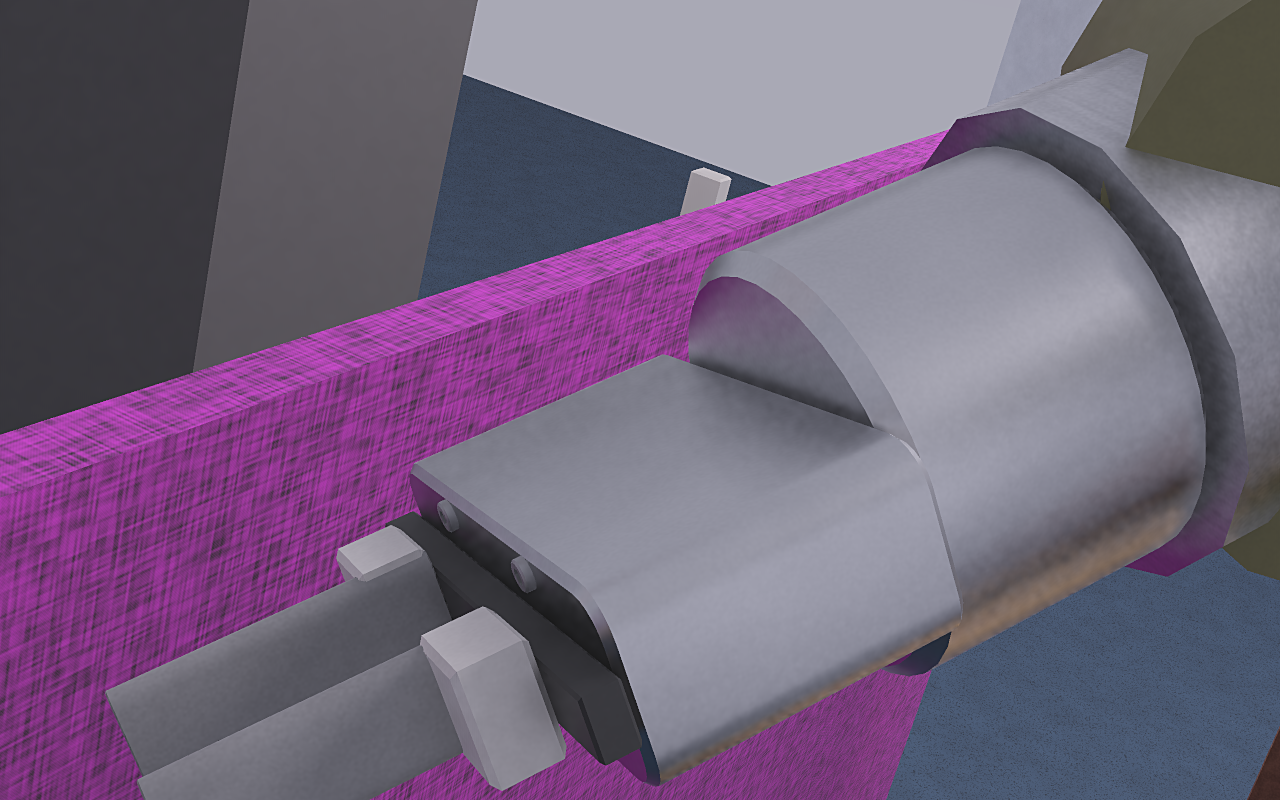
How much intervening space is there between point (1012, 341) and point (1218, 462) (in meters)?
0.04

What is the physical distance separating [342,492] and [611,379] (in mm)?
178

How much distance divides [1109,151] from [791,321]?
0.176 ft

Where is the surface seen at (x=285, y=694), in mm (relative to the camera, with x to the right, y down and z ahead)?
(-52, 43, 250)

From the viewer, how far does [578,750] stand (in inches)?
27.60

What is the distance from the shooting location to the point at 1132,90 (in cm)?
26.1

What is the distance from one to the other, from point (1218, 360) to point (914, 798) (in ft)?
7.26

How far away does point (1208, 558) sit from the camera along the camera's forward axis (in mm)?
3440

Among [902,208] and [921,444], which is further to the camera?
[902,208]

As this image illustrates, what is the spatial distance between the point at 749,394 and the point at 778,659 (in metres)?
0.05

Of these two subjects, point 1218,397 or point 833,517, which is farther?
point 1218,397

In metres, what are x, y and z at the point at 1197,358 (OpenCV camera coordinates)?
(0.081, -0.006, 0.248)

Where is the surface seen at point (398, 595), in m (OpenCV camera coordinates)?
(-0.036, 0.029, 0.255)

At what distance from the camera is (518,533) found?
0.23 m

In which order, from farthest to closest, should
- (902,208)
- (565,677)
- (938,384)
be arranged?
1. (902,208)
2. (938,384)
3. (565,677)

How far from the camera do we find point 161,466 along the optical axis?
1.214 feet

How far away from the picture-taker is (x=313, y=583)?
0.45 metres

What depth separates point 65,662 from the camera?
0.37 meters

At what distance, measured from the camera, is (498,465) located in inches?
10.30

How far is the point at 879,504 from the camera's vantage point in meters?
0.22

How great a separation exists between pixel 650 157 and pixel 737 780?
4571 mm

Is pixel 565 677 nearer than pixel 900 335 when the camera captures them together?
Yes

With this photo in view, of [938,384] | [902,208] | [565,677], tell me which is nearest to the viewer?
[565,677]
